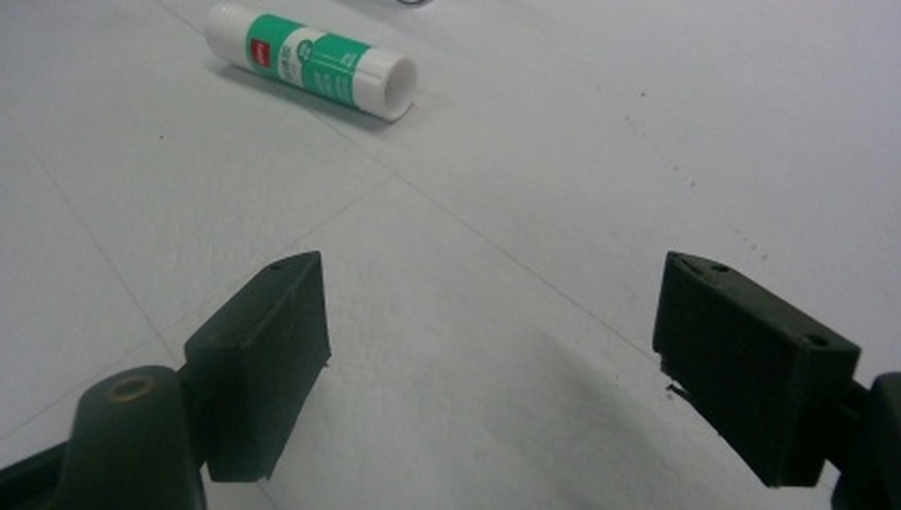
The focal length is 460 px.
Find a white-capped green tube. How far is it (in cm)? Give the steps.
Position in the image: (355, 73)
Opposite edges: (299, 86), (320, 30)
Span in the image = √((320 − 299)² + (86 − 30)²) = 60 px
Actual span ≈ 2.3 cm
Distance = focal length × actual span ÷ span in the image = 460 × 2.3 ÷ 60 = 17.6 cm
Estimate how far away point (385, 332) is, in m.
0.135
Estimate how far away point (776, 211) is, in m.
0.160
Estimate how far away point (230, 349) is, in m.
0.062
